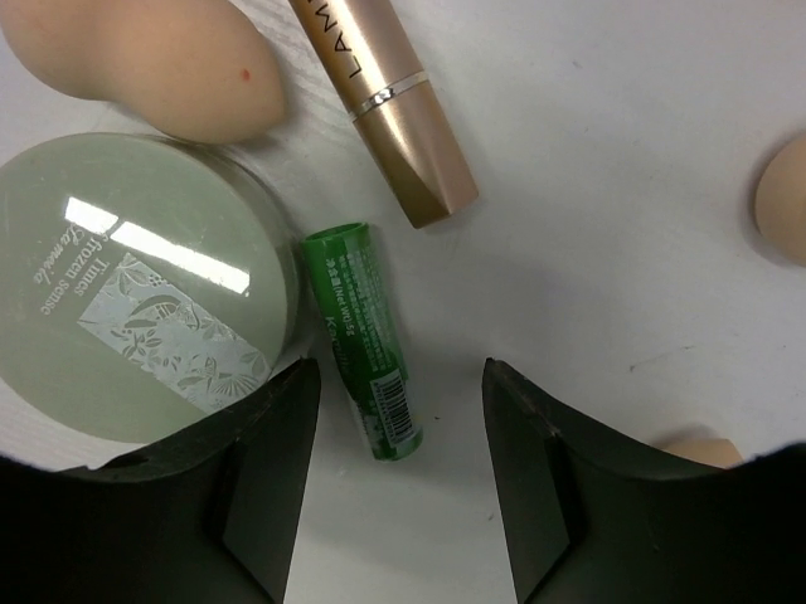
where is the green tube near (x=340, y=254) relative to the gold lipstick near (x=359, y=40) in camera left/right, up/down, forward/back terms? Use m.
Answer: left: 0.006 meters, down: 0.047 meters, forward: 0.014 meters
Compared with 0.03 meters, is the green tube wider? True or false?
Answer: false
